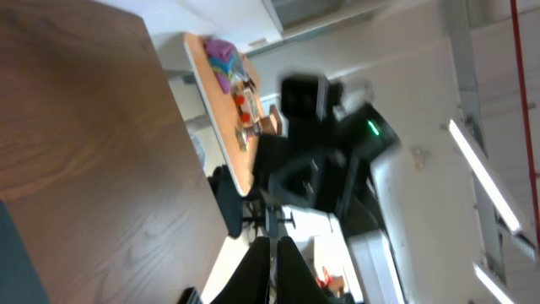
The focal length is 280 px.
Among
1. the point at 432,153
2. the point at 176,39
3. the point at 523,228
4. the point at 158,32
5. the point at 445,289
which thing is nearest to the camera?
the point at 158,32

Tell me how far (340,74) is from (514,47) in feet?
4.771

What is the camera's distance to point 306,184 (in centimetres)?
24.9

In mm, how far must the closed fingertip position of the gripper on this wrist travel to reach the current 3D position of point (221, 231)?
964

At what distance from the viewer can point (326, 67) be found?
2.921m

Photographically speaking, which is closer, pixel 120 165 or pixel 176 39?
pixel 120 165

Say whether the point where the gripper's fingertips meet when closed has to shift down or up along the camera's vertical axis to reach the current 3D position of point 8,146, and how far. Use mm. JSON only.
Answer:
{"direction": "up", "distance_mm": 42}

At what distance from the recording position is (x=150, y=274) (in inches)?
23.52

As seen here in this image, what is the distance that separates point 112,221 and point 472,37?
9.581 ft

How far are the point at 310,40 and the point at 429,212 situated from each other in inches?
95.10

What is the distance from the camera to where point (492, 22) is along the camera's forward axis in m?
2.257

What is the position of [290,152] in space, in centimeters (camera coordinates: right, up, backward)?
(1.6, 0.0, -23.8)

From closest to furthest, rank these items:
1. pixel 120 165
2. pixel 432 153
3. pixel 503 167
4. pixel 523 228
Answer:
pixel 120 165 < pixel 523 228 < pixel 503 167 < pixel 432 153

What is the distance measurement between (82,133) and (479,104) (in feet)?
9.748

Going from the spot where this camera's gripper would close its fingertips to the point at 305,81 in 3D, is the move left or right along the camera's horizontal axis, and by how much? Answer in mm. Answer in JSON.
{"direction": "right", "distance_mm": 32}

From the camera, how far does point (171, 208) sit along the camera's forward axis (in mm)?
742

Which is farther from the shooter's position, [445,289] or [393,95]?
[445,289]

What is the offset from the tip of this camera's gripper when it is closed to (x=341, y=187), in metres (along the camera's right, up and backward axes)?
(0.067, 0.001, -0.167)

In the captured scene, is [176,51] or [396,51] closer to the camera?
[176,51]

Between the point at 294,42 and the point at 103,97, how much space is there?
8.434 feet

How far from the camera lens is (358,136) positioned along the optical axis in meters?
0.316

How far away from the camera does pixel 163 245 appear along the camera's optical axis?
0.665 m

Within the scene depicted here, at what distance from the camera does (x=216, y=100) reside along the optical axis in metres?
1.304

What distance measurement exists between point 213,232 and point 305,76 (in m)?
0.805

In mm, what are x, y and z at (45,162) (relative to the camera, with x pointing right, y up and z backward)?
(-365, -16, -436)

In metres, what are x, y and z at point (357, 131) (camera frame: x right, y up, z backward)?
(0.099, 0.024, -0.318)

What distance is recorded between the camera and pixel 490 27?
226.8 cm
